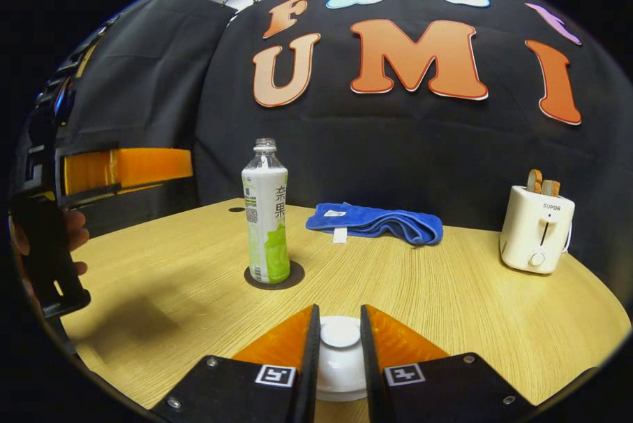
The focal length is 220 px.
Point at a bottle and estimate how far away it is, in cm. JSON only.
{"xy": [264, 175], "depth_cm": 24.9}
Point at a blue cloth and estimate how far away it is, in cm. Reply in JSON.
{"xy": [416, 227], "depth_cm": 44.8}
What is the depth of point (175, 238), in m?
0.444
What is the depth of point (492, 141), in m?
0.412
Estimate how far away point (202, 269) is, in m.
0.320
